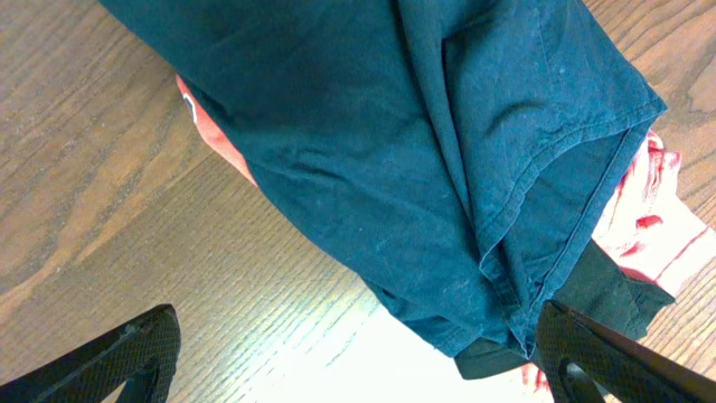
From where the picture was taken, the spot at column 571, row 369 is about 7.8 cm away.
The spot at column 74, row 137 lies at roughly 23.9 cm from the camera.
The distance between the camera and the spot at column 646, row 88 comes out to 25.8 cm.
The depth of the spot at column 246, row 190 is 25.0 cm.
